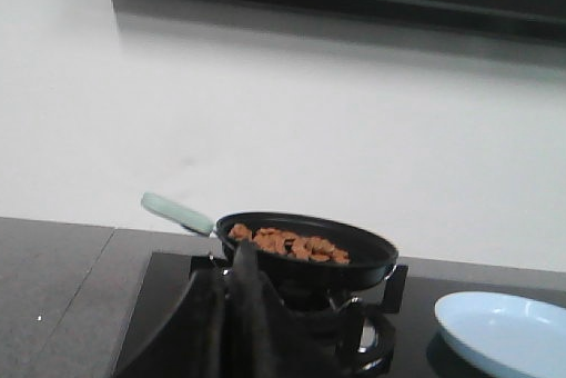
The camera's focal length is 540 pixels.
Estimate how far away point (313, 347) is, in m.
0.088
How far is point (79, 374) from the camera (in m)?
0.401
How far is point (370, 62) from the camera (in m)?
0.728
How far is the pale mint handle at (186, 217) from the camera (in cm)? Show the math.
True size ≈ 6.1 cm
Edge pixels: (143, 198), (212, 229)
Apparent size = √((212 - 143)² + (229 - 198)²) = 76 px
Distance = focal length × true size / apparent size = 540 × 6.1 / 76 = 43.3 cm
